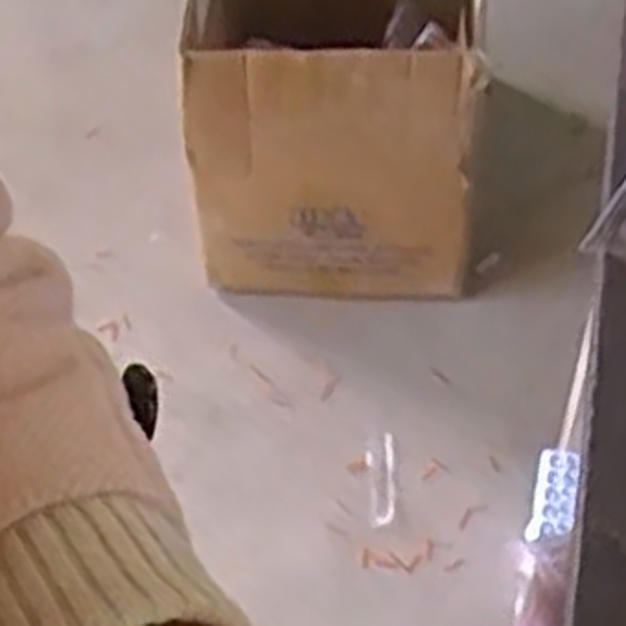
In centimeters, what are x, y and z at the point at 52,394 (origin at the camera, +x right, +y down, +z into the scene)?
(-7.4, 2.3, 36.5)

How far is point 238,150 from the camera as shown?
4.083ft

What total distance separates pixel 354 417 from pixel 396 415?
0.141ft

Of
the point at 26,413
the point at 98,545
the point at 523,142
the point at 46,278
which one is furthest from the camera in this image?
the point at 523,142

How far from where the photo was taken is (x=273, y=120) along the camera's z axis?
3.975 feet

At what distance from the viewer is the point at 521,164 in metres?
1.537

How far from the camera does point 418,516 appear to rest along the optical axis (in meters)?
1.202

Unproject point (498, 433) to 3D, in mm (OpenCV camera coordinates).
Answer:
(181, 118, 1262)

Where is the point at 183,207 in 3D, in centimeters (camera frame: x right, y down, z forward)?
(-15.4, -12.4, 154.5)

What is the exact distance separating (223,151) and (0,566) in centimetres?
95.2

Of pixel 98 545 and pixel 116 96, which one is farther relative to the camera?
pixel 116 96

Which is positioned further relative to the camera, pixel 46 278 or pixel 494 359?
pixel 494 359

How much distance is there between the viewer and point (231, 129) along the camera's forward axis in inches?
48.33

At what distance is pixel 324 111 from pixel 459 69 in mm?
129

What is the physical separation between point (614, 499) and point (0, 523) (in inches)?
7.20

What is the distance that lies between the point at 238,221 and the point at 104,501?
0.970 m

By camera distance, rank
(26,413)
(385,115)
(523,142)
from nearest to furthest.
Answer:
(26,413), (385,115), (523,142)

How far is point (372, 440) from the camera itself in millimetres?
1249

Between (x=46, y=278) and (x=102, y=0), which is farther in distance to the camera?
(x=102, y=0)

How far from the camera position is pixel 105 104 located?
5.321 feet

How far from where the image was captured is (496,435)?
1.257 metres

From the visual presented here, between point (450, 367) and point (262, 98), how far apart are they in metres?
0.328

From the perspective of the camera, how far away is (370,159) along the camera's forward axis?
1.212 metres
